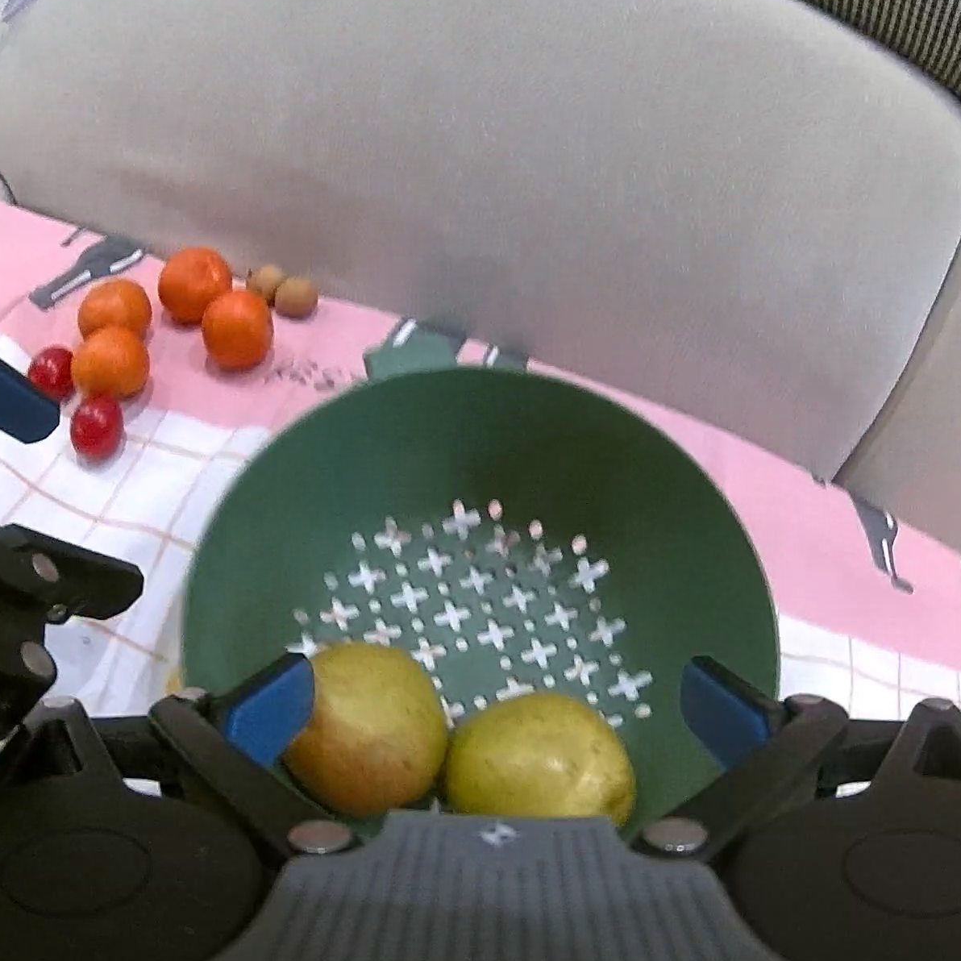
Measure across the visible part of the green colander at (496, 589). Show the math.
Real size ≈ 14.1 cm
Opposite edges: (452, 724), (566, 384)
Size in the image = √((566 − 452)² + (724 − 384)²) = 359 px
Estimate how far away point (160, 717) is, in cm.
8.0
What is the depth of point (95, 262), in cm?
33.3
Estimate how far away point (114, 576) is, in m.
0.130
